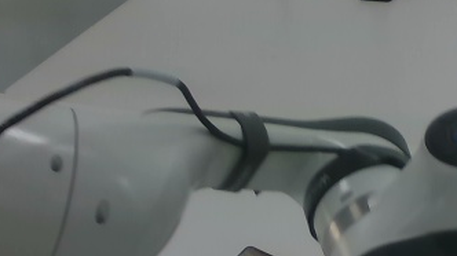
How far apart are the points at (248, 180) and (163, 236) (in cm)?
14.6
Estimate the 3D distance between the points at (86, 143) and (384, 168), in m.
0.246
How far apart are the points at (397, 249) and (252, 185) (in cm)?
13.7
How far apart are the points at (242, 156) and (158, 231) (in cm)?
13.7
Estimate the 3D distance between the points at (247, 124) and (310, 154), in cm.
6.2
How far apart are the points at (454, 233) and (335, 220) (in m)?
0.090
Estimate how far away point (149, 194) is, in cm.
50.7
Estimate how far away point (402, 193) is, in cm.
59.4
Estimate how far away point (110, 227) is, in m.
0.495
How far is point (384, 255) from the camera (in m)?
0.589
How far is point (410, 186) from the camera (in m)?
0.591
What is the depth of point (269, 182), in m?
0.671
